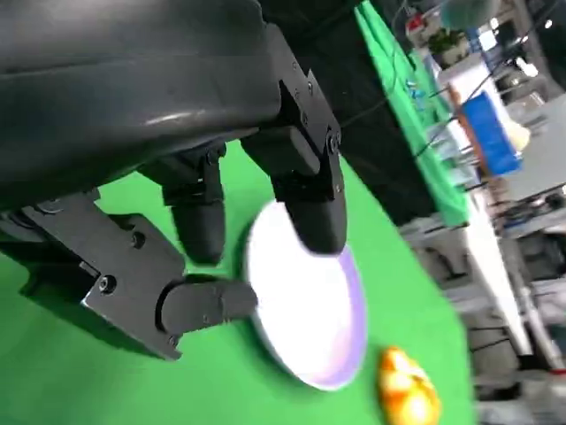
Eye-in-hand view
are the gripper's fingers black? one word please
yes
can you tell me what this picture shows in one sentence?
a black robotic gripper hovers over a green surface with a pale purple-rimmed plate and a blurry orange and yellow object, with a cluttered room in the background.
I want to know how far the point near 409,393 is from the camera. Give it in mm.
408
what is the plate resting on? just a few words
a bright green surface
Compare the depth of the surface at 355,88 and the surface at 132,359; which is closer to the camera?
surface at 132,359
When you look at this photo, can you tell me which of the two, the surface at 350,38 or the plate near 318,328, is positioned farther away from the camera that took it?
surface at 350,38
